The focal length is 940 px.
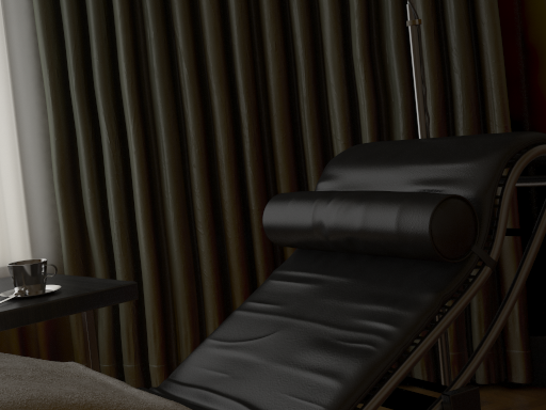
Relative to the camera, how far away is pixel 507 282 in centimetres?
292

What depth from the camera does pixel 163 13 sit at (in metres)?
3.06

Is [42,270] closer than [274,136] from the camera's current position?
Yes

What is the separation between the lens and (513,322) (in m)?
2.92

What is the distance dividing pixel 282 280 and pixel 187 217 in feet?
3.18

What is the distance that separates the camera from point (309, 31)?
3033 millimetres

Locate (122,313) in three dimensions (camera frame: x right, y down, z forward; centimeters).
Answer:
(-51, 37, 315)

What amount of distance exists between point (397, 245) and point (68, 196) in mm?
1614

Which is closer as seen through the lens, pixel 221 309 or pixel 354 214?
pixel 354 214

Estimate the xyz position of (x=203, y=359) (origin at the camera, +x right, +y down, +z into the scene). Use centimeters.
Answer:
(-15, 34, 208)

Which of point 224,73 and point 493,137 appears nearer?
point 493,137

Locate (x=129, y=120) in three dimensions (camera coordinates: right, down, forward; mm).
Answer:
(-472, -279, 3070)

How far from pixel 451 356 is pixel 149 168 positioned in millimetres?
1128

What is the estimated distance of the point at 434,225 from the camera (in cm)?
181

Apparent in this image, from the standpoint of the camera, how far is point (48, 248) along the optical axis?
327cm

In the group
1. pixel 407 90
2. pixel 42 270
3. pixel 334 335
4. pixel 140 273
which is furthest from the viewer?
pixel 140 273

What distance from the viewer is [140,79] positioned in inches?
123

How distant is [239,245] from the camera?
10.1ft

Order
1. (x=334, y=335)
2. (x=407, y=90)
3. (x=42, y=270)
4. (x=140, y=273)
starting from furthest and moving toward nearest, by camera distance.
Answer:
1. (x=140, y=273)
2. (x=407, y=90)
3. (x=42, y=270)
4. (x=334, y=335)

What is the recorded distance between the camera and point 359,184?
2194mm

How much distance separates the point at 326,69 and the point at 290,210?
0.99 metres

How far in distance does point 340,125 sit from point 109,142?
30.0 inches

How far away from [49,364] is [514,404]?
1.51 metres
